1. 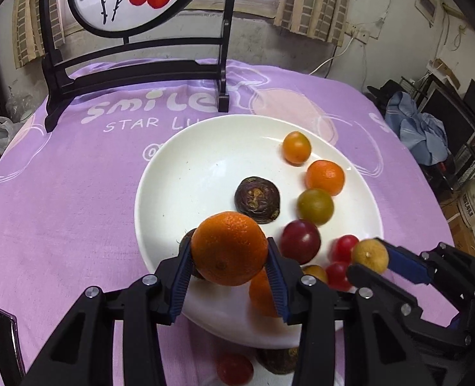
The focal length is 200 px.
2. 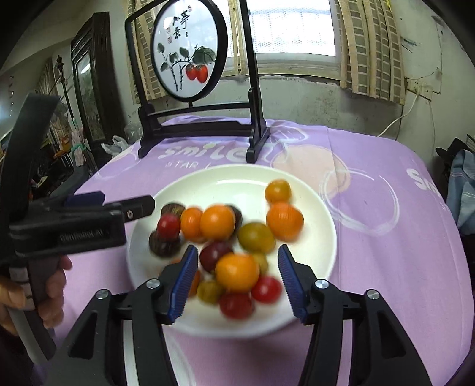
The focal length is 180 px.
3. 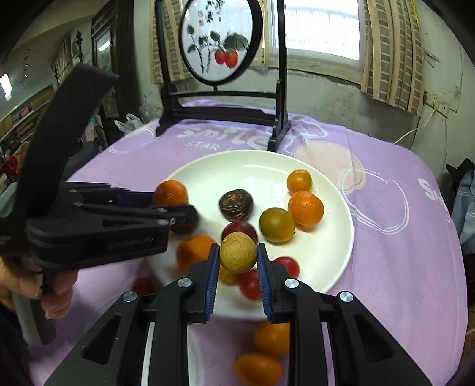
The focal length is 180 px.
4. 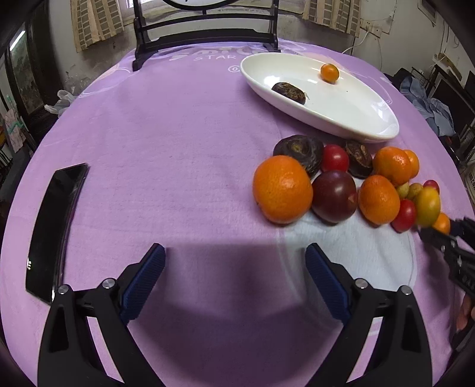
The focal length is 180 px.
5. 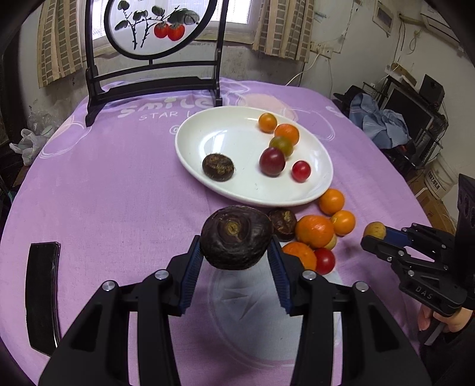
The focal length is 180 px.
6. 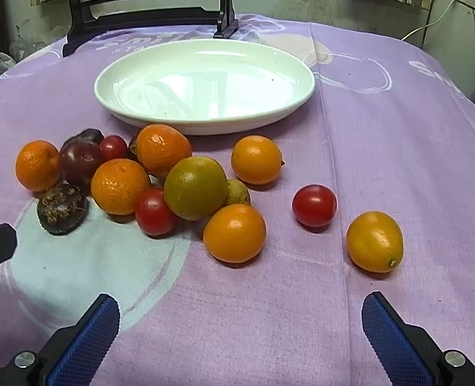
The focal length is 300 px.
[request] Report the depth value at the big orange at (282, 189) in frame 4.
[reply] It's 4.1 inches away.
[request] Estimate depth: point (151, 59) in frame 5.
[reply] The depth is 12.6 inches.
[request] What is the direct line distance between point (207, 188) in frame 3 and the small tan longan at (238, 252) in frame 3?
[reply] Close to 7.3 inches.
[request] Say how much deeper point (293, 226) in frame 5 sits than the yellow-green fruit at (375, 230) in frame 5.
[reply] Something like 2.2 inches.
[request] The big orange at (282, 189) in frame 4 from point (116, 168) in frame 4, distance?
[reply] Just about 6.2 inches.
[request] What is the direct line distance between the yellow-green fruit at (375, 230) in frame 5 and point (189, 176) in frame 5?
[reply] Best guess: 9.6 inches.
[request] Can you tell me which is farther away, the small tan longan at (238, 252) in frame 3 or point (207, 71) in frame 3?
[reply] It would be point (207, 71) in frame 3.
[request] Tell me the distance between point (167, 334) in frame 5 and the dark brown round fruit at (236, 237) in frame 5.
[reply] The distance is about 2.7 inches.
